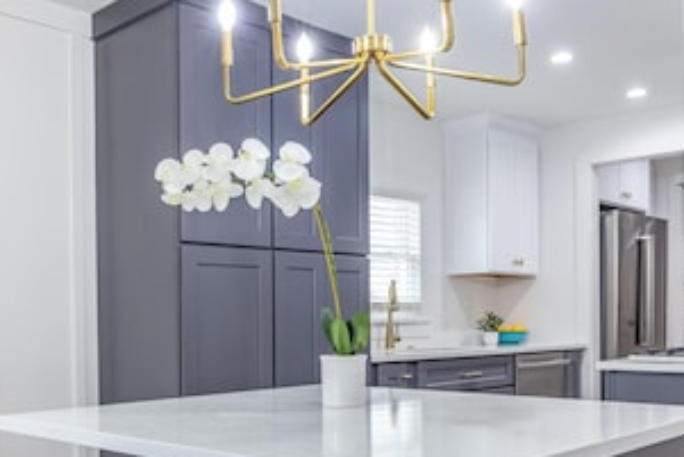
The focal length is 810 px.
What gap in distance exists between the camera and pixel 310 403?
2.02m

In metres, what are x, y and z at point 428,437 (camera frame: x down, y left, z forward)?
(0.37, -0.15, 1.41)

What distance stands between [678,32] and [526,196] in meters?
1.85

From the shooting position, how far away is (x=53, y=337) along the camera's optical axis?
130 inches

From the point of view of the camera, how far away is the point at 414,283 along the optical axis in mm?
5357

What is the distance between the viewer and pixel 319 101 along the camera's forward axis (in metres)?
3.81

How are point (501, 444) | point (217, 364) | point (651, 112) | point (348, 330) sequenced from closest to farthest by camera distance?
point (501, 444) < point (348, 330) < point (217, 364) < point (651, 112)

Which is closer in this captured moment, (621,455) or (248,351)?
(621,455)

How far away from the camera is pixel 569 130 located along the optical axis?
19.0 ft

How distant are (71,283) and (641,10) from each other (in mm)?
2734

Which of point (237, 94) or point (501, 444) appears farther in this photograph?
point (237, 94)

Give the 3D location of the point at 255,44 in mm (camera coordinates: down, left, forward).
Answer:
(-756, 366, 3456)

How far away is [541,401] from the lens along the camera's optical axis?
79.4 inches

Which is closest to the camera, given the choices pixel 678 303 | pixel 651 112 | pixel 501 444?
pixel 501 444

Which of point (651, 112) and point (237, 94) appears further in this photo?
point (651, 112)

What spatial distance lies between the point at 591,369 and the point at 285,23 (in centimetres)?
328

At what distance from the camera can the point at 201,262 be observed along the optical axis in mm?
3161

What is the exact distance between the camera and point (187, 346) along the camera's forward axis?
3.07 meters

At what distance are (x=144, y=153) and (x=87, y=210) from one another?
1.40 feet

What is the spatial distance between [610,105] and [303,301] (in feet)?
9.08

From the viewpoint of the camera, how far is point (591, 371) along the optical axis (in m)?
5.53

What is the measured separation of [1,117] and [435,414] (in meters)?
2.33

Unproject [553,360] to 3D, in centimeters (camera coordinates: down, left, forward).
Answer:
(88, -138, 533)
